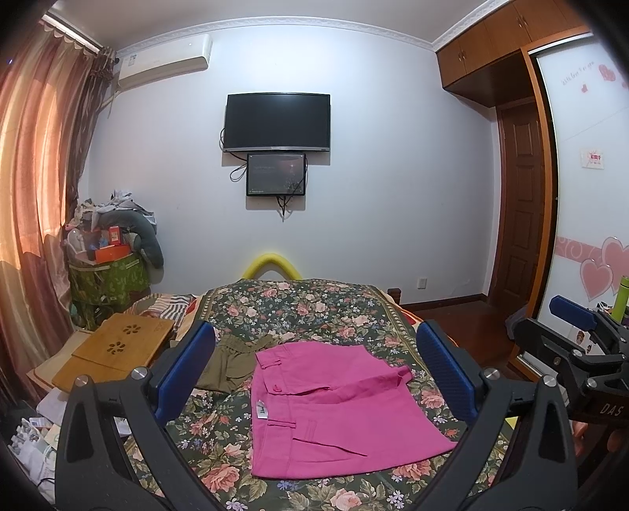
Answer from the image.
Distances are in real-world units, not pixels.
What is the distance between pixel (428, 318) and pixel (293, 80), measured point to point?
around 2.22 m

What is the distance between pixel (511, 164) and pixel (407, 228), measured point to point?
around 1.32 m

What is the distance between pixel (213, 181) and pixel (234, 299), measured point to point?
around 1.03 m

How much farther from the camera is pixel (428, 318) than pixel (213, 181)?
around 0.34 m

What's the camera depth reading for pixel (234, 299)?
around 0.90 m

What's the camera depth reading for pixel (293, 80)?
around 1.45 m

